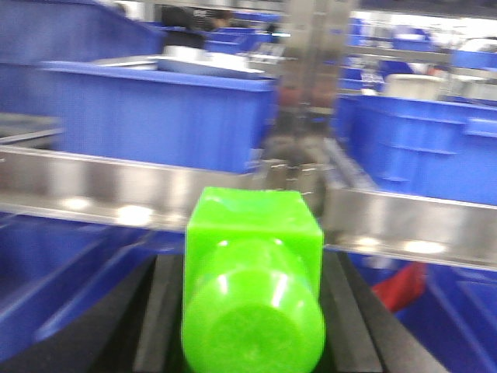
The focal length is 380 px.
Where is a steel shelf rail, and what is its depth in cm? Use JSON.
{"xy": [117, 190], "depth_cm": 62.8}
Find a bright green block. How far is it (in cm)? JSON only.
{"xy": [252, 288], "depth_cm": 7.9}
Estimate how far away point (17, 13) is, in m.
0.881
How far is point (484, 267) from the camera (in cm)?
60.1
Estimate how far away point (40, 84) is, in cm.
92.8
